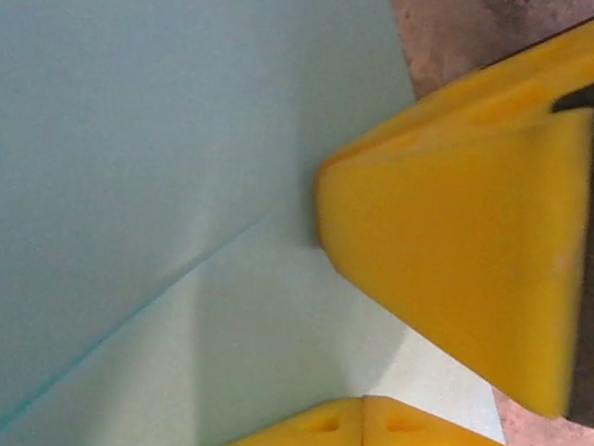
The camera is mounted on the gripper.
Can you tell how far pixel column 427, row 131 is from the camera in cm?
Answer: 6.8 cm
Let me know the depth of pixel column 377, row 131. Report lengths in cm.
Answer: 8.3 cm
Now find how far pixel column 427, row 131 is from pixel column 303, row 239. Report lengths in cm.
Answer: 2.5 cm
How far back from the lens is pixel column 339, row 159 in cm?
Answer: 7.7 cm
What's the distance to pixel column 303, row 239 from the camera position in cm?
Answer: 8.3 cm
